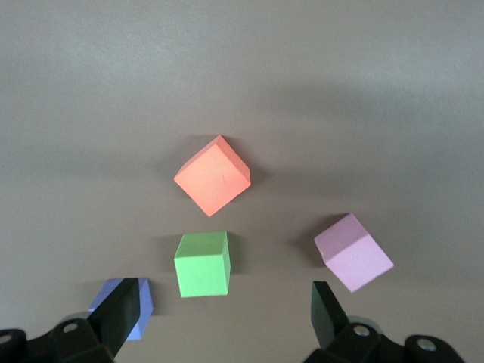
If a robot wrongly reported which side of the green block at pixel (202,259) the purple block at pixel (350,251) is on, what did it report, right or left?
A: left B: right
A: left
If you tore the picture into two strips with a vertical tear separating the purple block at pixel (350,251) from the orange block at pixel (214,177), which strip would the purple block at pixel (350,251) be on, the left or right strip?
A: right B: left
A: right
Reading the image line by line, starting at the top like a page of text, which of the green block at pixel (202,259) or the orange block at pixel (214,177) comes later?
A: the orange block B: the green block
B: the green block
